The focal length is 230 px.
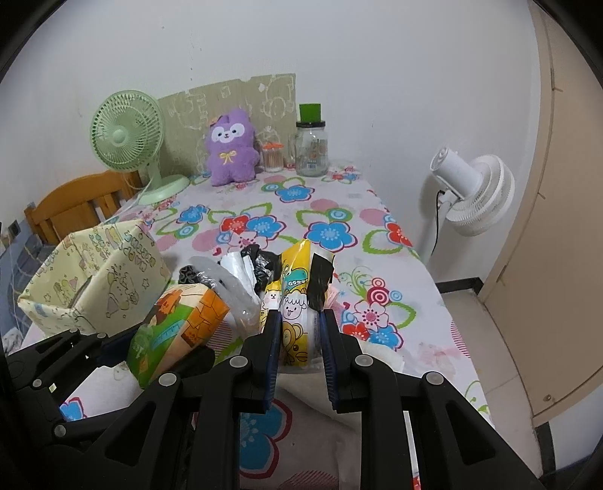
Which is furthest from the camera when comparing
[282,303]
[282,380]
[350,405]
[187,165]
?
[187,165]

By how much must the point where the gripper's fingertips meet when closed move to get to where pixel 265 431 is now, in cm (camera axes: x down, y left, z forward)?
(10.4, 2.9, 2.0)

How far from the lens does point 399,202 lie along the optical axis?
0.77 meters

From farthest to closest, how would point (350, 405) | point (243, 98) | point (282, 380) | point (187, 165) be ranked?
point (187, 165), point (243, 98), point (282, 380), point (350, 405)

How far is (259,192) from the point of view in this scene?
0.50m

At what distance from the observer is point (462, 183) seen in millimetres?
527

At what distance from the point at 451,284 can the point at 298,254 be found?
1.30m

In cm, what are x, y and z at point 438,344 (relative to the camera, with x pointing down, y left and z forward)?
(9.0, -14.6, 19.9)

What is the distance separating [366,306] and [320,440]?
151 millimetres

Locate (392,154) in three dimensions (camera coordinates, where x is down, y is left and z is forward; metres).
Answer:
(-0.337, -0.303, 0.658)

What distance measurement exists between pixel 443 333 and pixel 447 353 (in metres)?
0.03

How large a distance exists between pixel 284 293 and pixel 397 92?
726 mm

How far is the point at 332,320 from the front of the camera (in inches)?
4.21

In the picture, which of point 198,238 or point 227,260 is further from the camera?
point 198,238

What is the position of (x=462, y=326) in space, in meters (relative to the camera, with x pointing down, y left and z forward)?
(0.357, -0.851, 0.953)

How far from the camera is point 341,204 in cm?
43.5

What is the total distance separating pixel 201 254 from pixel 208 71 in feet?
1.83

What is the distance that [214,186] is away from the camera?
1.830 ft

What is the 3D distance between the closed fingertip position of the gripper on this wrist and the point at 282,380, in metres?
0.08

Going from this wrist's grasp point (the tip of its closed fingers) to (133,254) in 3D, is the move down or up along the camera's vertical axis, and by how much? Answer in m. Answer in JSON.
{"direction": "up", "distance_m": 0.041}

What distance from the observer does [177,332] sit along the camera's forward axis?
0.11 metres

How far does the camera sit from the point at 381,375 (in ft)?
0.22

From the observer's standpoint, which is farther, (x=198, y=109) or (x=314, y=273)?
(x=198, y=109)

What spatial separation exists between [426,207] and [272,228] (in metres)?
0.69

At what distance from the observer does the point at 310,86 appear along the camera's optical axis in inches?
20.66

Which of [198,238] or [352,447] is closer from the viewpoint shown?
[352,447]

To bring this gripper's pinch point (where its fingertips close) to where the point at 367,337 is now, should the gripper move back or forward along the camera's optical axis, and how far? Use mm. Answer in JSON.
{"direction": "forward", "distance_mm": 88}
